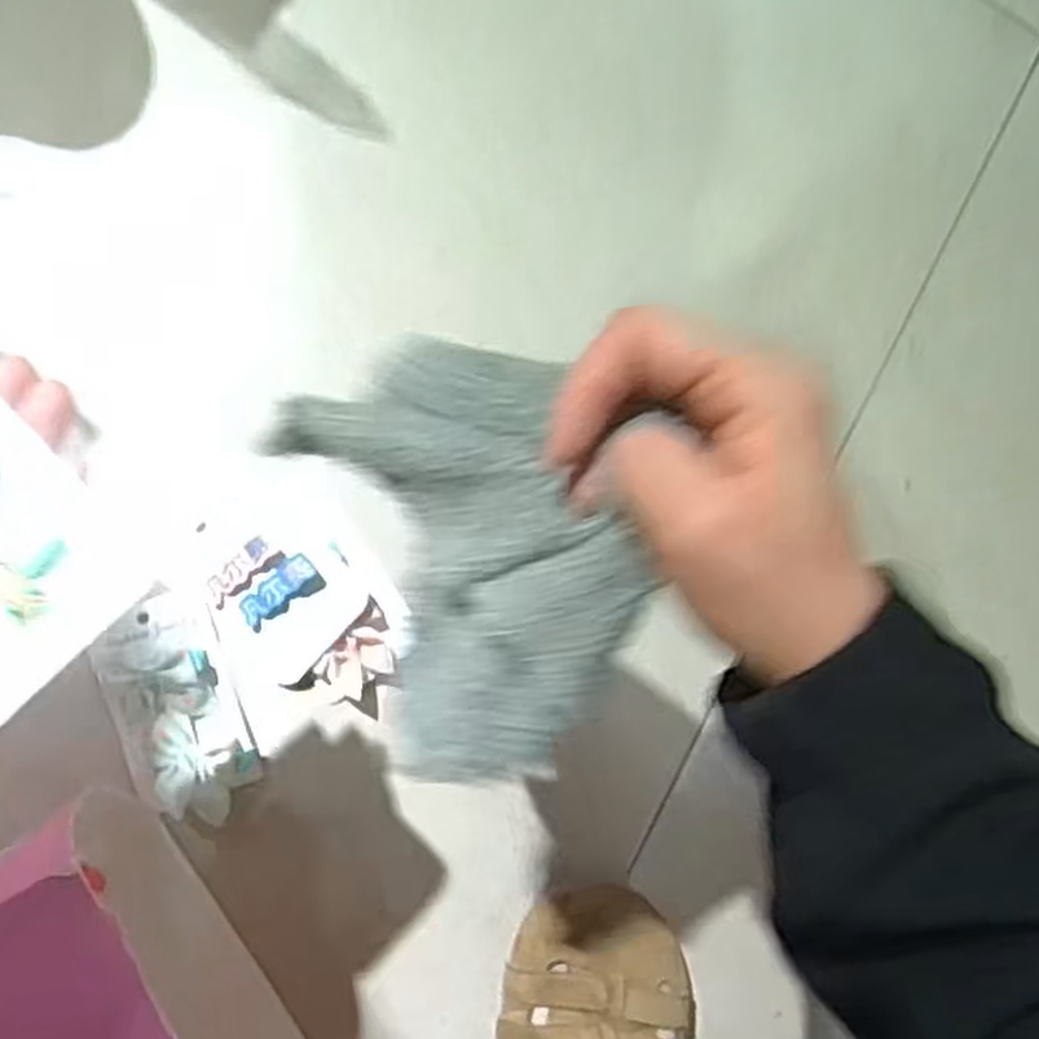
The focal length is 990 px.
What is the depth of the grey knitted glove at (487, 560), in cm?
30.8
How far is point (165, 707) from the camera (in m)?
0.472
